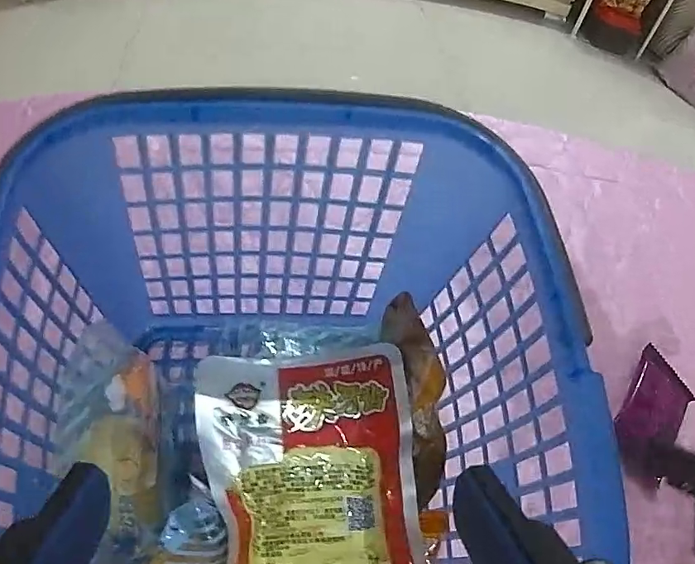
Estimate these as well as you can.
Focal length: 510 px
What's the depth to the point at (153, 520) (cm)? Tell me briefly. The z-distance from the camera to the point at (153, 520) is 14.1 centimetres.
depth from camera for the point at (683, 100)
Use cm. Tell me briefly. The range from the camera to the point at (683, 100) is 139.7 centimetres.
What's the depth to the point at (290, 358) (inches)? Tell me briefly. Along the camera's viewing axis, the point at (290, 358) is 7.9 inches out.
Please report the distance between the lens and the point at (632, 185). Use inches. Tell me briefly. The point at (632, 185) lies at roughly 14.4 inches from the camera.
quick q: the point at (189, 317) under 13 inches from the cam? Yep
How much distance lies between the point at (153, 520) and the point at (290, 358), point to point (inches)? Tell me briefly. The distance separating the point at (153, 520) and the point at (290, 358) is roughly 3.4 inches.
